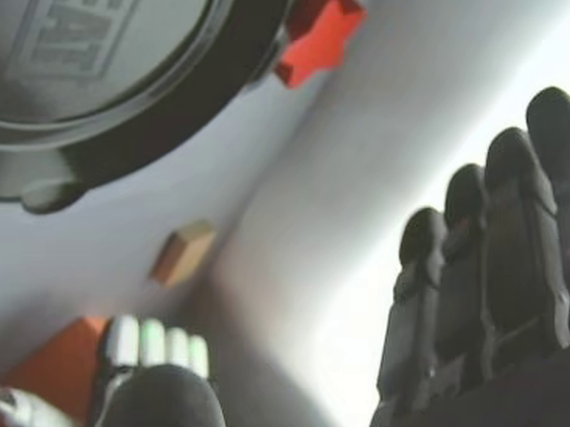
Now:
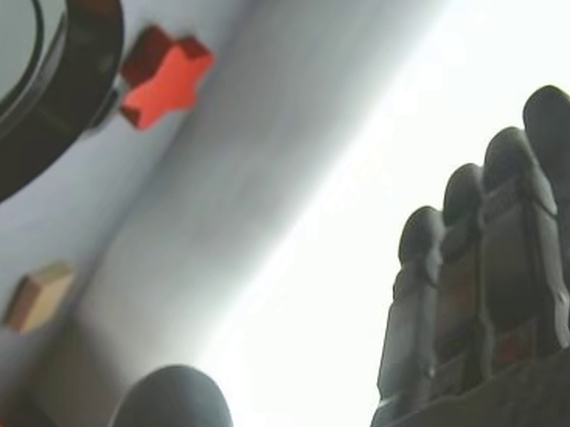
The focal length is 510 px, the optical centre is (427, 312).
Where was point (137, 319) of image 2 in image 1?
[266, 279]
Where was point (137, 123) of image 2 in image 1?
[288, 81]
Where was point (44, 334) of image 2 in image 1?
[182, 288]
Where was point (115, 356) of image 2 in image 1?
[243, 313]
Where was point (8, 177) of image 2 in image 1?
[175, 129]
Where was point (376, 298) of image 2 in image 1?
hidden
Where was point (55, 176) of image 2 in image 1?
[210, 133]
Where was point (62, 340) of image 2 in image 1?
[197, 296]
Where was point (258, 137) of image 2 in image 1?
[396, 100]
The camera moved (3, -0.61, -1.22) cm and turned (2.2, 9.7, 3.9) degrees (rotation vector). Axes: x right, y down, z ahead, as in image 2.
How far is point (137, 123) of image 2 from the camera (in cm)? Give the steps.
In image 1: (288, 81)
Lens distortion: small
Corrected for the turn = (288, 81) rotated by (-2.2, -9.7, -3.9) degrees = (177, 103)
Shift in x = 177 − 137 = 40 px
Pixels from centre = 177 − 427 = -250 px
Depth = (focal length × move right − pixels from centre × move ahead) ÷ shift = (510 × 3 − (-250) × (-1.22)) ÷ 40 = (1530 − 305) ÷ 40 = 1225 ÷ 40 = 30.6 cm
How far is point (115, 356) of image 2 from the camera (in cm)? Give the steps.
In image 1: (243, 313)
Lens distortion: small
Corrected for the turn = (243, 313) rotated by (-2.2, -9.7, -3.9) degrees = (139, 350)
Shift in x = 139 − 115 = 24 px
Pixels from centre = 139 − 427 = -288 px
Depth = (focal length × move right − pixels from centre × move ahead) ÷ shift = (510 × 3 − (-288) × (-1.22)) ÷ 24 = (1530 − 351.36) ÷ 24 = 1178.64 ÷ 24 = 49.1 cm
